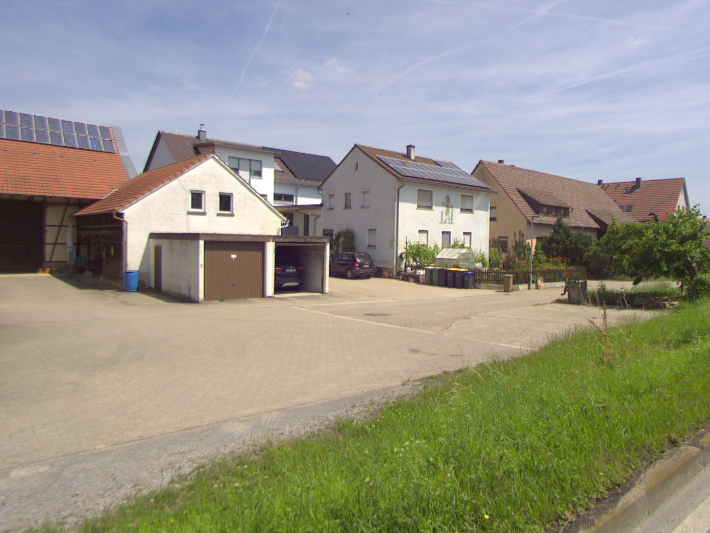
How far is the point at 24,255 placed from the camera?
98.9 feet

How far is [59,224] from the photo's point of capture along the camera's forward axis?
31.2 metres

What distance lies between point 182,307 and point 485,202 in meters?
27.8

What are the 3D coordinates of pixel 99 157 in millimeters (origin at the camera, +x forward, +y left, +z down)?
(34368, 17808, -7349)

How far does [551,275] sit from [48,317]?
2563 cm

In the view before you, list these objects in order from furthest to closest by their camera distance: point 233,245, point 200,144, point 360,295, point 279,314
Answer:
point 200,144 → point 360,295 → point 233,245 → point 279,314

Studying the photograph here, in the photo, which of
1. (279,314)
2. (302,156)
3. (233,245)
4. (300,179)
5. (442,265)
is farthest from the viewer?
(302,156)

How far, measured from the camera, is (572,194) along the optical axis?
174 ft

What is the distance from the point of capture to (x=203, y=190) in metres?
24.3

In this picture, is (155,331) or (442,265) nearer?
(155,331)

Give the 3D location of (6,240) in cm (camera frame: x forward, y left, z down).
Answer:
(2954, 2069, -152)

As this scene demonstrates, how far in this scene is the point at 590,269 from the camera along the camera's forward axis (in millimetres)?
38553

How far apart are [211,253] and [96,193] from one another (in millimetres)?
16415

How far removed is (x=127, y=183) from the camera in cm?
3131

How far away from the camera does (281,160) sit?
43.9 metres

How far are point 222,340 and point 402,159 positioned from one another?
27.7 m

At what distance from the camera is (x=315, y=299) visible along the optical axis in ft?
66.1

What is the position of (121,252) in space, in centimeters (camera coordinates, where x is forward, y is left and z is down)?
(2231, 1051, -62)

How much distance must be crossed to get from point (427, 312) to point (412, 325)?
361 cm

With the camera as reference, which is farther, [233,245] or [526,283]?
[526,283]

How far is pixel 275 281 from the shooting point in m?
21.5

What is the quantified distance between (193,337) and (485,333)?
23.0 feet

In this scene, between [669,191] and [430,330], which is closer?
[430,330]
